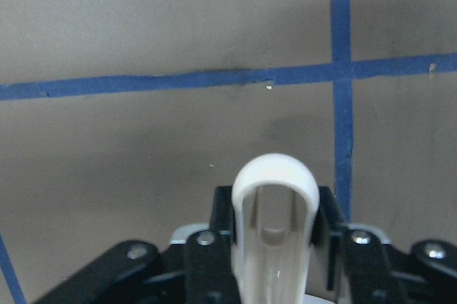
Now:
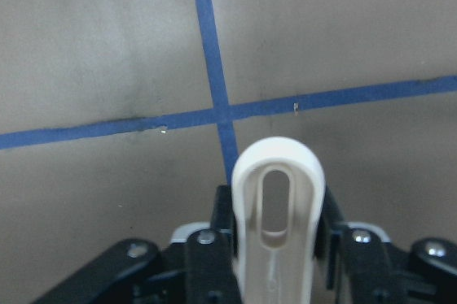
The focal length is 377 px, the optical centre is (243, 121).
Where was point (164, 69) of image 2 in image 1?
[278, 12]
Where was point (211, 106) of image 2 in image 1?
[329, 61]
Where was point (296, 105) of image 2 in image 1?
[432, 66]
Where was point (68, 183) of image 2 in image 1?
[154, 137]
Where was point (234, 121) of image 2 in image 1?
[353, 80]
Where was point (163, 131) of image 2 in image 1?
[268, 86]
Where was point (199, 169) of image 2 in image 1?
[306, 132]
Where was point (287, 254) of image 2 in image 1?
moved
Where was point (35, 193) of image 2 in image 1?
[117, 146]
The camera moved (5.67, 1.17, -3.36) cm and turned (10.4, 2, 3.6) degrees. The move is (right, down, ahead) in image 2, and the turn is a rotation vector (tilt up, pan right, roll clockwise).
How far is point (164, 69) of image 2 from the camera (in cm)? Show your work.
Match in image 1: (278, 12)
Lens distortion: small
Corrected for the turn = (278, 12) rotated by (-10.4, -2, -3.6) degrees = (259, 82)
Parallax in x = 259 − 164 = 95 px
Pixels from centre = 259 − 243 = 16 px
Depth = (focal length × move right − pixels from centre × move ahead) ÷ parallax = (377 × 5.67 − 16 × (-3.36)) ÷ 95 = (2137.59 − (-53.76)) ÷ 95 = 2191.35 ÷ 95 = 23.1 cm
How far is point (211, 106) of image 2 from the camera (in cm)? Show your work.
Match in image 1: (329, 61)
Lens distortion: small
Corrected for the turn = (329, 61) rotated by (-10.4, -2, -3.6) degrees = (312, 125)
Parallax in x = 312 − 211 = 101 px
Pixels from centre = 312 − 243 = 69 px
Depth = (focal length × move right − pixels from centre × move ahead) ÷ parallax = (377 × 5.67 − 69 × (-3.36)) ÷ 101 = (2137.59 − (-231.84)) ÷ 101 = 2369.43 ÷ 101 = 23.5 cm
